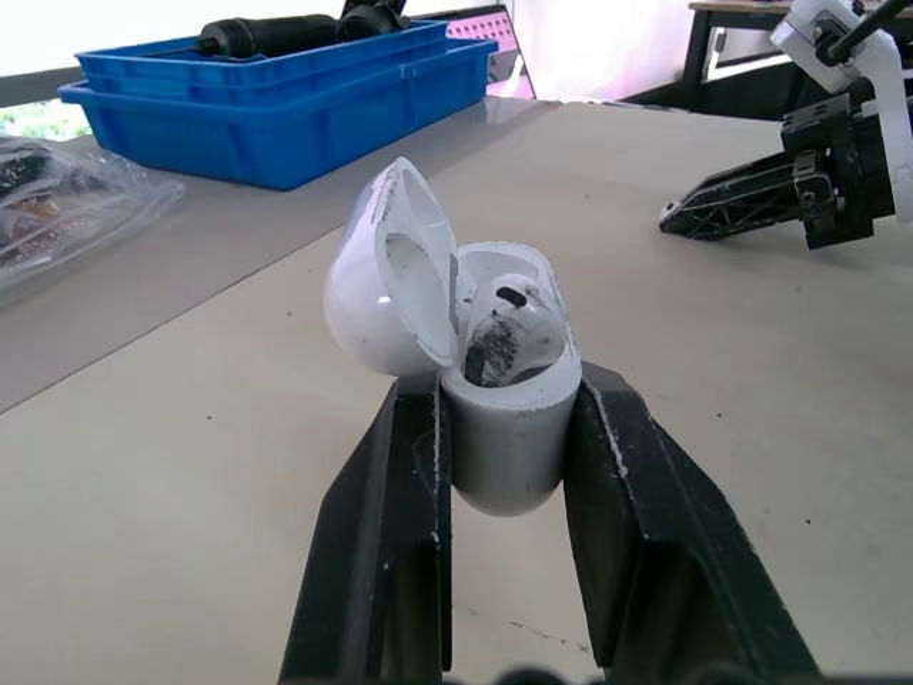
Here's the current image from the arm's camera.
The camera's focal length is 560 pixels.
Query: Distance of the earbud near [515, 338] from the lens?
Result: That's 7.5 centimetres.
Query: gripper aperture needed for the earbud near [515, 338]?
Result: Around 1.4 centimetres across.
